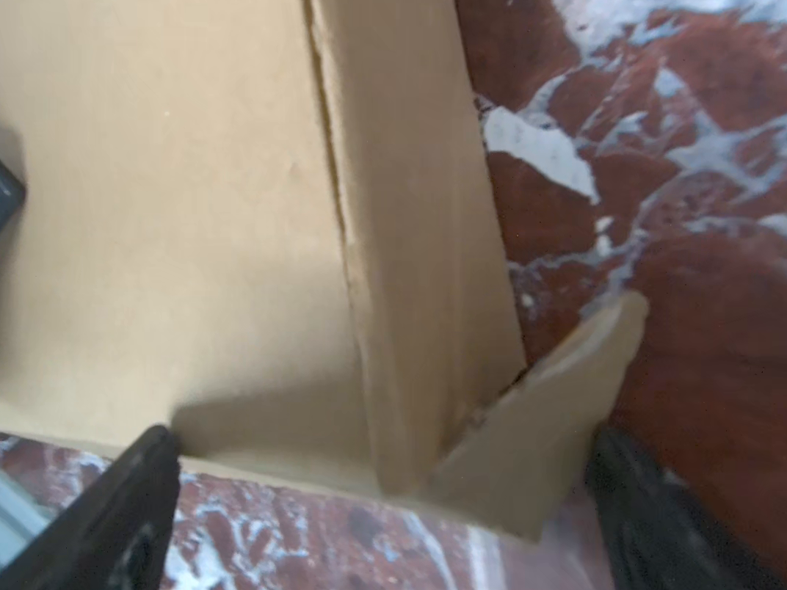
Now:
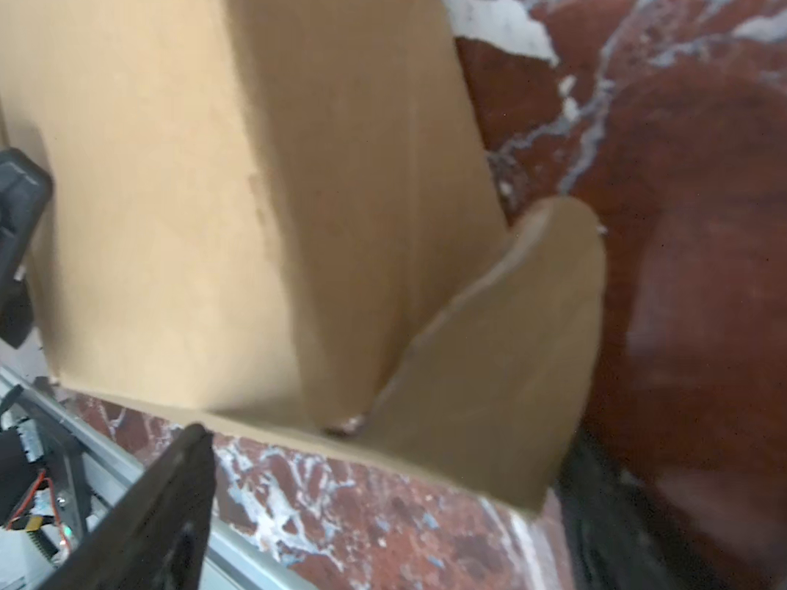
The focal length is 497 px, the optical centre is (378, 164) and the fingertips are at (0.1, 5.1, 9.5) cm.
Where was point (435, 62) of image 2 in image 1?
[473, 167]
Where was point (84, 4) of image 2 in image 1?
[123, 40]
